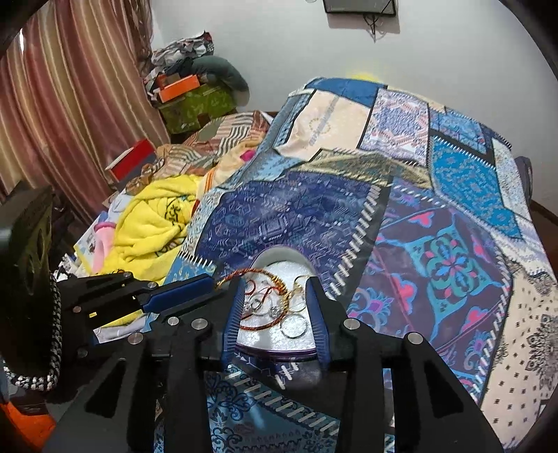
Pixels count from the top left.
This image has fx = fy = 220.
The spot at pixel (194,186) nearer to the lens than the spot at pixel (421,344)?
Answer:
no
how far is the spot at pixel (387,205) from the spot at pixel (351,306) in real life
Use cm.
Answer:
12.1
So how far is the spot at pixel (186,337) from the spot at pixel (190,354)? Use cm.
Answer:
0.9
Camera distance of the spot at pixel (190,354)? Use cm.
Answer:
6.4
